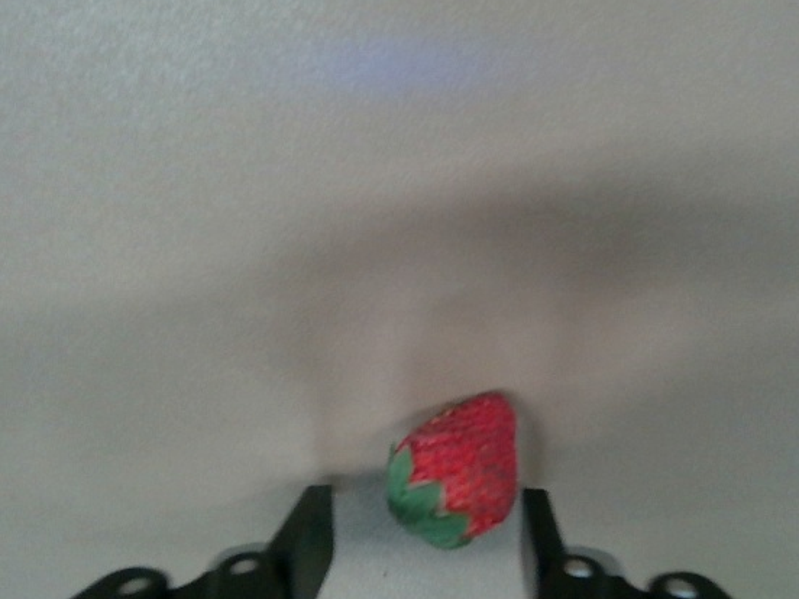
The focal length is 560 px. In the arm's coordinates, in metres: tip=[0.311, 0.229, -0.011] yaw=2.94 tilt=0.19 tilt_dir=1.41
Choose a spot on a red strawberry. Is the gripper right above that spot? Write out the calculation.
Red strawberry: at (455, 466)
Where the gripper would land: (429, 517)
Gap right in the image ~ 0.009 m
Gap up in the image ~ 0.032 m
Image right, in the arm's axes = (cos(yaw), sin(yaw)) = (cos(2.94), sin(2.94)) = (-0.980, 0.200)
Image up, in the arm's axes = (-sin(yaw), cos(yaw)) = (-0.200, -0.980)
Move = gap right * image right + gap up * image up = 0.009 * (-0.980, 0.200) + 0.032 * (-0.200, -0.980) = (-0.015, -0.030) m
Target = tip + move = (0.311, 0.229) + (-0.015, -0.030) = (0.296, 0.199) m
Length of the move = sqrt((-0.015)**2 + (-0.030)**2) = 0.034 m
Lined up (within 0.02 m)? 0.034 >= 0.02, so no
